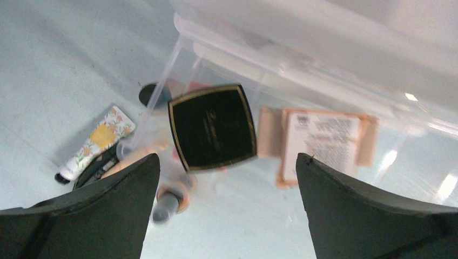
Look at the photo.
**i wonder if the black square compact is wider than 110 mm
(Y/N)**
N.

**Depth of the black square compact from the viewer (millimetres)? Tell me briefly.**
Around 186 mm.

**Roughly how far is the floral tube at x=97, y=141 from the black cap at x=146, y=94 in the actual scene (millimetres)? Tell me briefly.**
It's about 127 mm.

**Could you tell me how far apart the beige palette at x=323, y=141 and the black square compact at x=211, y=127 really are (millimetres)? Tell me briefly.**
Looks like 94 mm.

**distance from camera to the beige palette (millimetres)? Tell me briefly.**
194 mm or so.

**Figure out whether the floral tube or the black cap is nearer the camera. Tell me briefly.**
The black cap.

